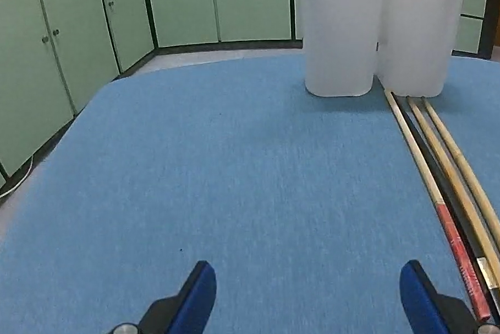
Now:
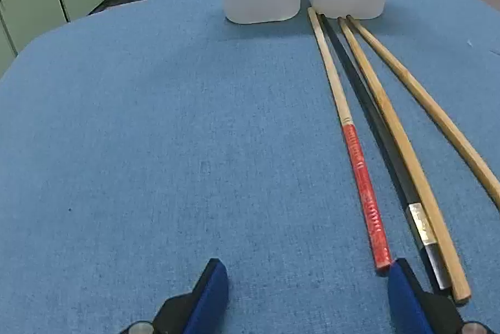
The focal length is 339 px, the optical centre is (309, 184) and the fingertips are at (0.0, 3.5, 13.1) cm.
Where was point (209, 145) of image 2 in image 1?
[313, 207]
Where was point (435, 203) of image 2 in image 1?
[495, 256]
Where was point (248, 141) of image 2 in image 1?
[345, 204]
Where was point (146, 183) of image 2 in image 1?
[258, 234]
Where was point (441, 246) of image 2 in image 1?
out of view
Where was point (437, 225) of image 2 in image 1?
[498, 273]
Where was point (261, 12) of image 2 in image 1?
[340, 89]
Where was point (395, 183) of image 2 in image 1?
[466, 243]
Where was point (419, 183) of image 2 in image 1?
[484, 243]
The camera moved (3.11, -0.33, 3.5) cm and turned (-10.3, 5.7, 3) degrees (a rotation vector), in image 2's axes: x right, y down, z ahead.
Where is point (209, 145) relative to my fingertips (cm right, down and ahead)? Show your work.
Same point in image 1: (313, 207)
Lens distortion: small
With the camera's turn undone = (313, 207) rotated by (10.3, -5.7, -3) degrees = (279, 146)
Disparity in x = 279 - 209 = 70 px
Pixels from centre = 279 - 309 = -30 px
Depth = (focal length × move right - pixels from centre × move ahead) / disparity = (339 × 3.11 - (-30) × 3.5) / 70 = (1054.29 - (-105)) / 70 = 1159.29 / 70 = 16.6 cm
Right of the camera ≈ -5.1 cm
Down from the camera ≈ -2.0 cm
From the fingertips = (right, down, depth) - fingertips = (-5.1, -2.0, 16.6) - (0.0, 3.5, 13.1) = (-5.1, -5.5, 3.5) cm
Between the fingers? no
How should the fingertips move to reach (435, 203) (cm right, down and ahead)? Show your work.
Same point in image 1: (495, 256)
Lens distortion: too large to triangulate
Depth by eye ≈ 13.2 cm
Right of the camera ≈ 5.1 cm
Down from the camera ≈ 0.7 cm
From the fingertips = (right, down, depth) - fingertips = (5.1, 0.7, 13.2) - (0.0, 3.5, 13.1) = (5.1, -2.8, 0.1) cm
Between the fingers? no
